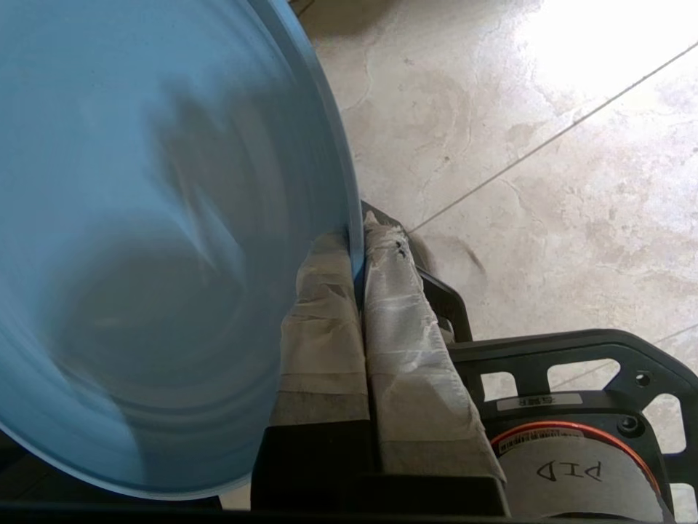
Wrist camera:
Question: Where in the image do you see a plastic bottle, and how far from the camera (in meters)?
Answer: not in view

Question: Camera-to-tiled floor located at (577, 167) range, in meters? Digits only.
Answer: 0.63

Question: Distance of pixel (360, 263) from the lens, in meters? Digits only.
Answer: 0.12

Question: how far away is pixel (519, 97) from the camera in this shot
Give it in meters. Digits only.
Answer: 0.61

